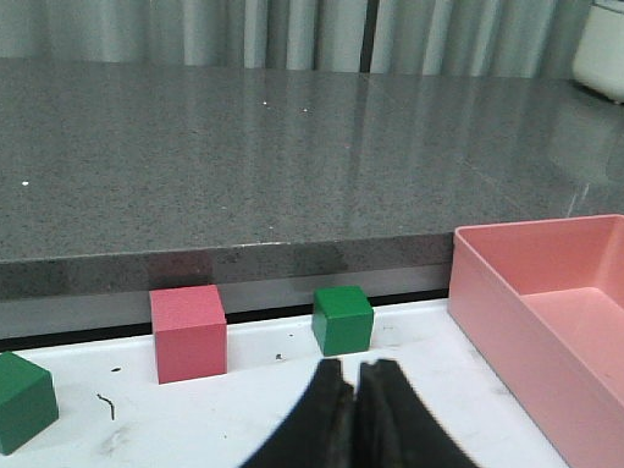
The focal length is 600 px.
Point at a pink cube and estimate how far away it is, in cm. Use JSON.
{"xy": [188, 317], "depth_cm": 52.3}
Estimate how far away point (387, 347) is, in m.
0.610
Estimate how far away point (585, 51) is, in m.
1.222
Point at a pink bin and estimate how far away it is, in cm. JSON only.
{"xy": [617, 341], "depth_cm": 67.1}
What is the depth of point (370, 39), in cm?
118.2
